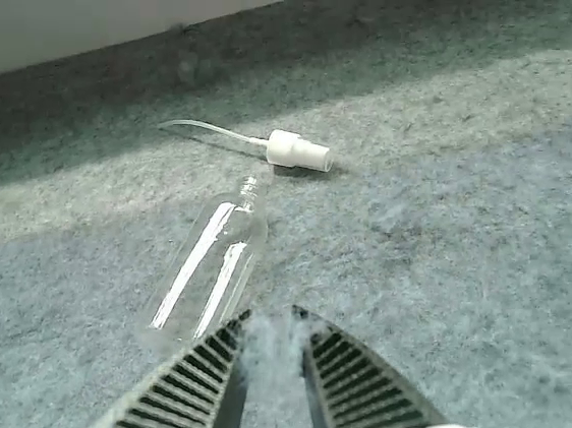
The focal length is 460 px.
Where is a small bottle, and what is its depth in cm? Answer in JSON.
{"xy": [197, 295], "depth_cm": 24.3}
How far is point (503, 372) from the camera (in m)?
0.218
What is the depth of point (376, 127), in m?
0.323
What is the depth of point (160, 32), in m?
0.447
